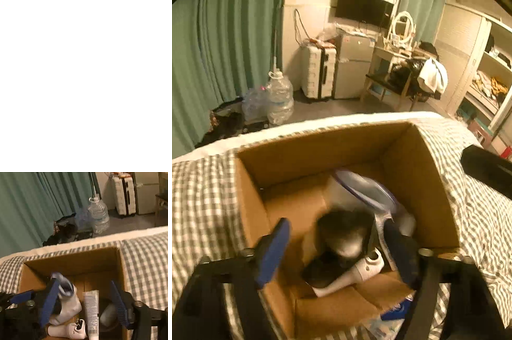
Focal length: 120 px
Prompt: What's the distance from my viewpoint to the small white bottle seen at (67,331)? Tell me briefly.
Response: Approximately 215 millimeters.

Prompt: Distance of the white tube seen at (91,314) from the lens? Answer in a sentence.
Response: That's 226 millimeters.

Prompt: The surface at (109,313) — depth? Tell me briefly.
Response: 233 millimeters, roughly.

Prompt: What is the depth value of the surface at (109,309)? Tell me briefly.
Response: 239 millimeters from the camera.

